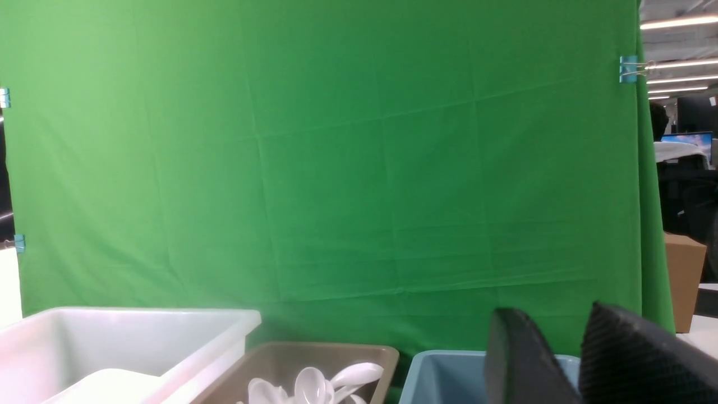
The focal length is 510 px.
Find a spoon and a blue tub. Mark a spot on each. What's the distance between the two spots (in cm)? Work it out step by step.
Spoon: at (310, 388), depth ~ 66.2 cm
Blue tub: at (445, 379), depth ~ 71.5 cm
Difference in the image plane ~ 18.3 cm
Depth difference = 71.5 - 66.2 = 5.3 cm
Distance = sqrt(difference in the image plane**2 + depth difference**2) = sqrt(18.3**2 + 5.3**2) = 19.1 cm
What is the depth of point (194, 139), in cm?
80.0
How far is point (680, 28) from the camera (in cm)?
331.2
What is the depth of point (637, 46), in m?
0.621
